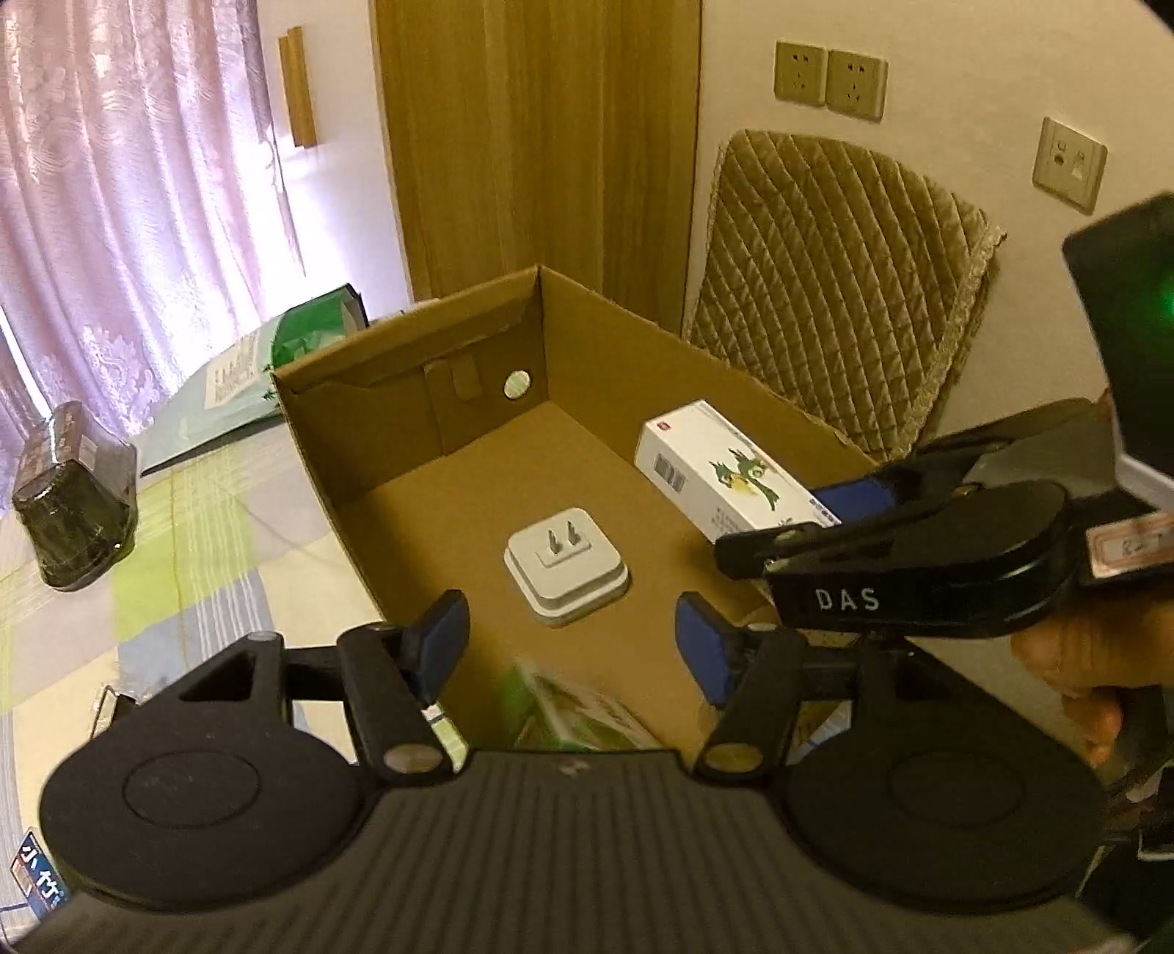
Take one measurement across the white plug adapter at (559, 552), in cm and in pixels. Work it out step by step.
Actual span ≈ 6.3 cm
Edges: (543, 520), (590, 611)
Apparent span = √((590 - 543)² + (611 - 520)²) = 102 px
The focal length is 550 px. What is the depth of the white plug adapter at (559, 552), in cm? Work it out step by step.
Distance from the camera = focal length · actual span / apparent span = 550 · 6.3 / 102 = 34.0 cm
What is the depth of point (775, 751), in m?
0.061
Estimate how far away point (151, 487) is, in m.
0.410
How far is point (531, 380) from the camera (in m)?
0.449
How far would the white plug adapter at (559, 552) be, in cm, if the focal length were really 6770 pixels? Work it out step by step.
Distance from the camera = focal length · actual span / apparent span = 6770 · 6.3 / 102 = 418.1 cm
